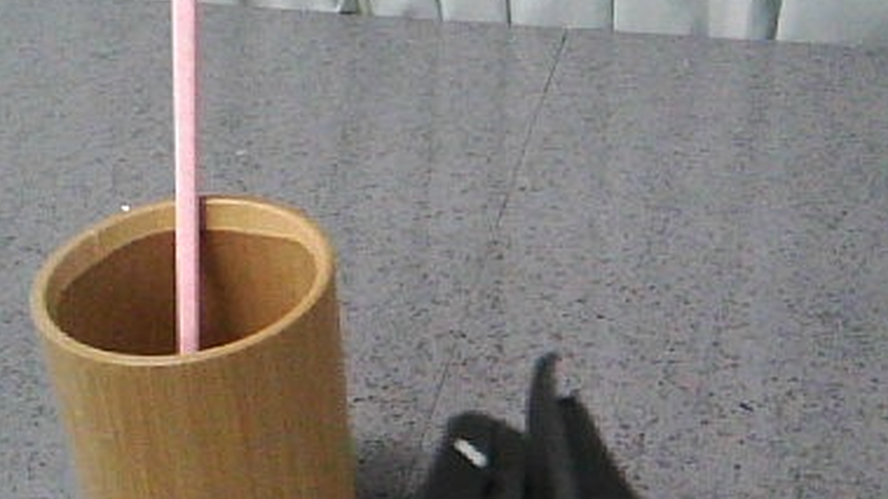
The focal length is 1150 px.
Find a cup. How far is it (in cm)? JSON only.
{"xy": [212, 453], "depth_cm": 30.7}
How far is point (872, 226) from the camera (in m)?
0.574
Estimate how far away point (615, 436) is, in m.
0.449
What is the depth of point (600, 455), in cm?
10.2
